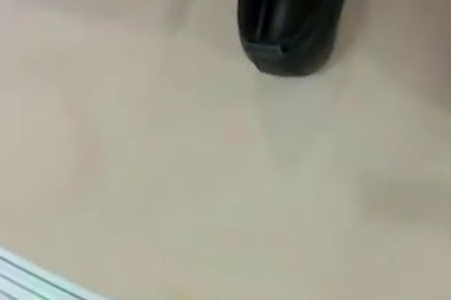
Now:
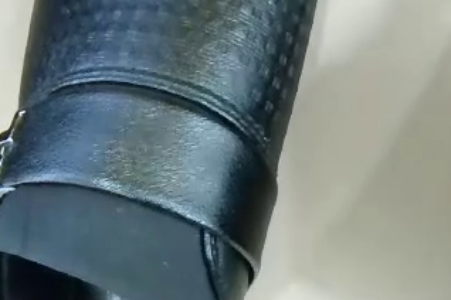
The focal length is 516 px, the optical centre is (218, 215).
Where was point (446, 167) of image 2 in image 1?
out of view
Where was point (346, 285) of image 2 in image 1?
[389, 27]
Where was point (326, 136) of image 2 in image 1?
out of view
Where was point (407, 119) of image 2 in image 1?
out of view
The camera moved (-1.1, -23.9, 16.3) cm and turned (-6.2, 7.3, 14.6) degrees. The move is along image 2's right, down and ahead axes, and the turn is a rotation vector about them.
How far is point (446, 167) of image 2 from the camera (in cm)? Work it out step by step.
In image 1: out of view, so can't triangulate
Estimated depth ≈ 17.6 cm
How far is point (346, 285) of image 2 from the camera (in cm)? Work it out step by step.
In image 1: (389, 27)
Lens distortion: too large to triangulate
Estimated depth ≈ 20.2 cm
